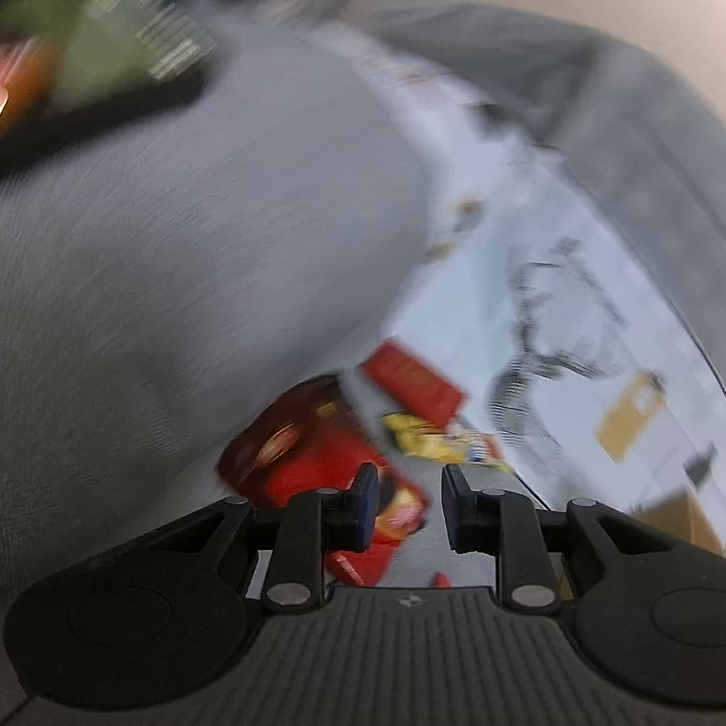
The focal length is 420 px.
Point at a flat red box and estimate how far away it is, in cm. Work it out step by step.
Location: (417, 384)
Edges: (372, 355), (456, 416)
Apparent size = √((456 - 372)² + (416 - 355)²) = 104 px
True size ≈ 8.0 cm
Depth = focal length · true size / apparent size = 420 · 8.0 / 104 = 32.3 cm
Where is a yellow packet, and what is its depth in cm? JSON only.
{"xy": [435, 440], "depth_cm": 29.5}
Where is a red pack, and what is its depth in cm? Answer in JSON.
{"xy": [312, 453], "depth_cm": 23.2}
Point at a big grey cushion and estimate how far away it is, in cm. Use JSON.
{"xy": [173, 251], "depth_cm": 7.8}
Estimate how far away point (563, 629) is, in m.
0.050
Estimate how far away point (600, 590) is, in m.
0.057
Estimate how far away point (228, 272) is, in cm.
9.5
